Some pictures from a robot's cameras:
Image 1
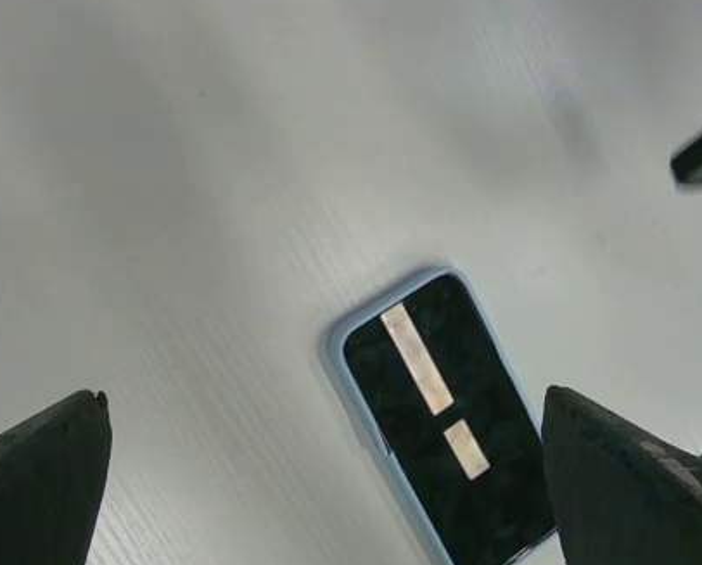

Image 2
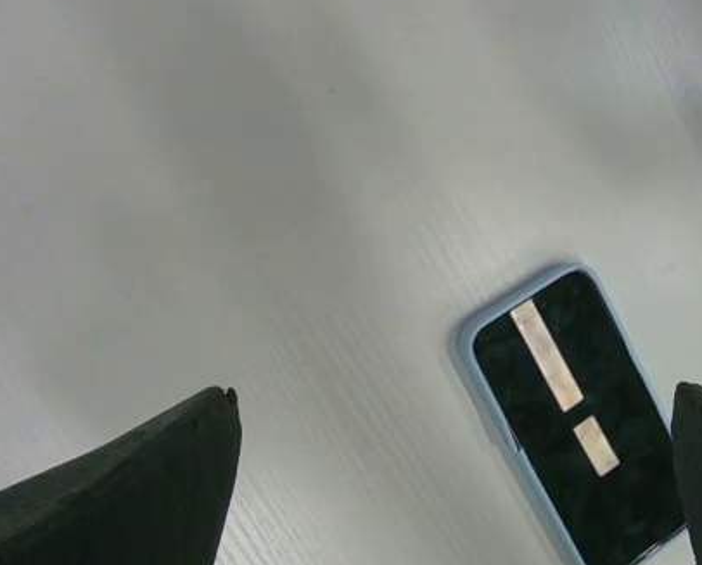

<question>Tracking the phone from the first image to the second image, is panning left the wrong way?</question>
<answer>yes</answer>
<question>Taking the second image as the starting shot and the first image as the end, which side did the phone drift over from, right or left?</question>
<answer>right</answer>
